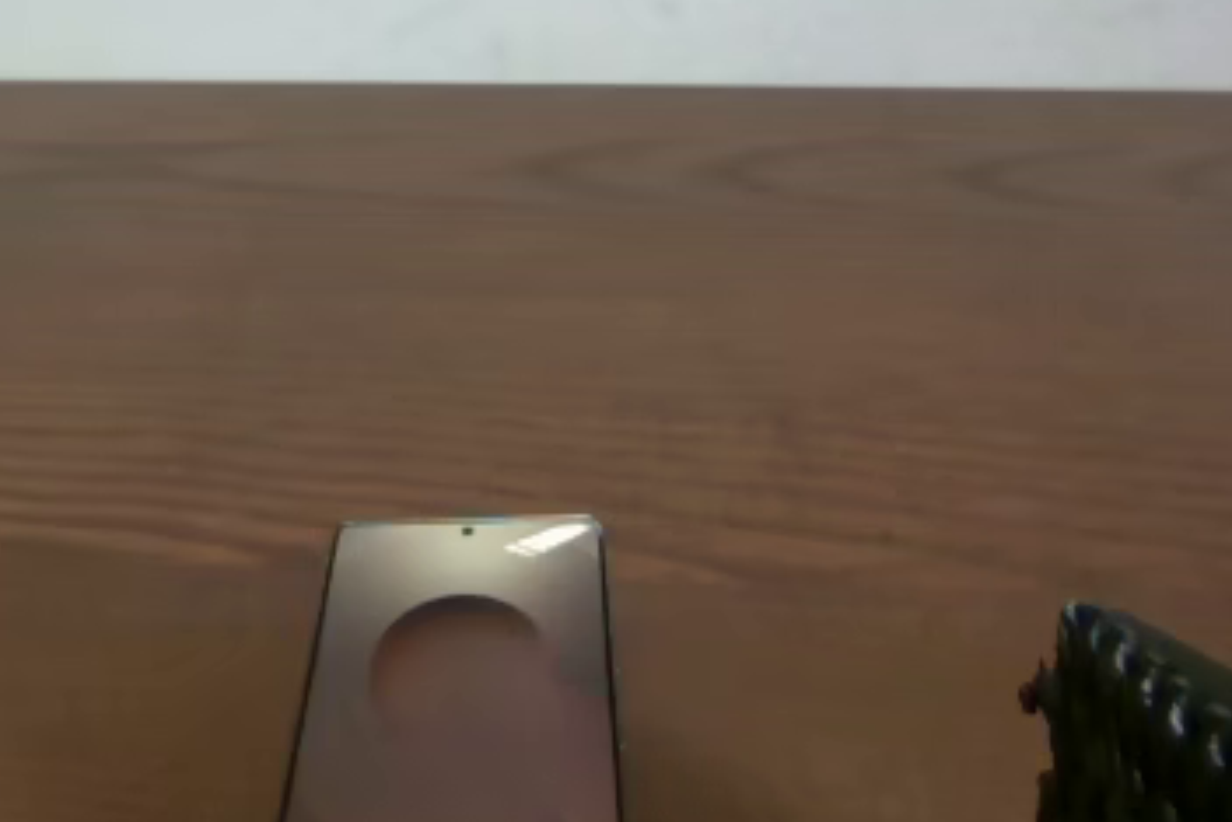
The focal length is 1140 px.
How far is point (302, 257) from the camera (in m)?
0.47
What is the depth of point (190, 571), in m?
0.32
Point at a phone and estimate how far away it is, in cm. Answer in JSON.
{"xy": [453, 771], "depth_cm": 26.9}
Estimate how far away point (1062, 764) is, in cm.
9.4
